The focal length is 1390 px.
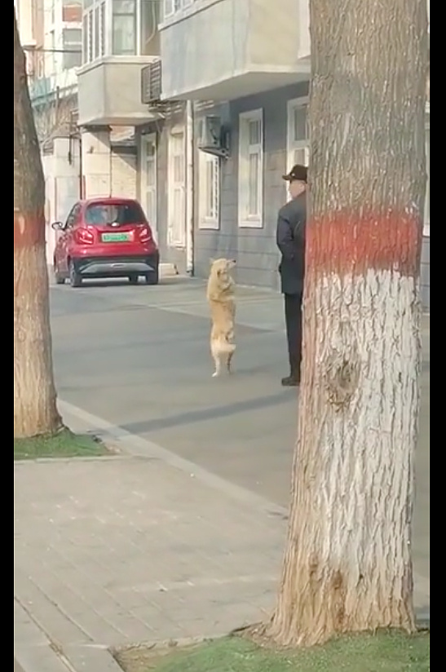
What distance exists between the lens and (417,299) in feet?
15.6

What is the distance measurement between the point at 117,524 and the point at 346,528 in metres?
2.81

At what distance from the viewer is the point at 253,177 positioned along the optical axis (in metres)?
26.1

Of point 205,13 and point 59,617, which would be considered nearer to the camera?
point 59,617

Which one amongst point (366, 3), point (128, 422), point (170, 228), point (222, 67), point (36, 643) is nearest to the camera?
point (366, 3)

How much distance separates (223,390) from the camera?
12.5 m

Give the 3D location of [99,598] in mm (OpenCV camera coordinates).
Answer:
(-535, 1132, 5988)

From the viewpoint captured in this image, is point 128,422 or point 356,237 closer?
point 356,237

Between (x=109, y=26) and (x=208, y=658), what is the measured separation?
28.4 metres

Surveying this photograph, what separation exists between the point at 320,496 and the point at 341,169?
111cm

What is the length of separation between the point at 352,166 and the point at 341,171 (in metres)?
0.04

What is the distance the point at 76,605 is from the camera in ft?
19.3

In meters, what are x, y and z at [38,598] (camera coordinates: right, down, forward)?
(-0.80, 1.13, 6.00)

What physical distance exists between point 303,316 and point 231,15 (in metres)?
18.3

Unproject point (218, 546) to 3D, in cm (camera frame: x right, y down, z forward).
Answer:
(-2, 104, 683)

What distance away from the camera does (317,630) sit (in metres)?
4.82

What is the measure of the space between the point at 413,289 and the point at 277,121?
66.1 ft

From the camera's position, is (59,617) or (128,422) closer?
(59,617)

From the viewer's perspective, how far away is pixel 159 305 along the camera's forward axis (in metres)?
22.6

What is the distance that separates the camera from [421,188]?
468cm

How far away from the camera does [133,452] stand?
9578 millimetres

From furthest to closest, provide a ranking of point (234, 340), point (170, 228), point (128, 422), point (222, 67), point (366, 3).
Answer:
point (170, 228) → point (222, 67) → point (234, 340) → point (128, 422) → point (366, 3)

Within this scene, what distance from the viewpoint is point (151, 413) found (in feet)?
37.1
